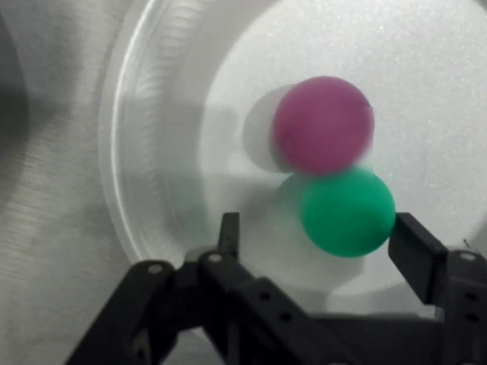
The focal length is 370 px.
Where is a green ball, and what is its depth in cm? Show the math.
Location: (349, 218)
Edge pixels: (303, 228), (393, 200)
Apparent size = sqrt((393 - 303)^2 + (228 - 200)^2) = 94 px
True size ≈ 3.9 cm
Distance = focal length * true size / apparent size = 370 * 3.9 / 94 = 15.4 cm
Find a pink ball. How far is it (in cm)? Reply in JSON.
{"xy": [323, 124], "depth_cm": 13.9}
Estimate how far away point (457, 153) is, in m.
0.18
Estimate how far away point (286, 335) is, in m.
0.08
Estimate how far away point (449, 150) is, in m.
0.18
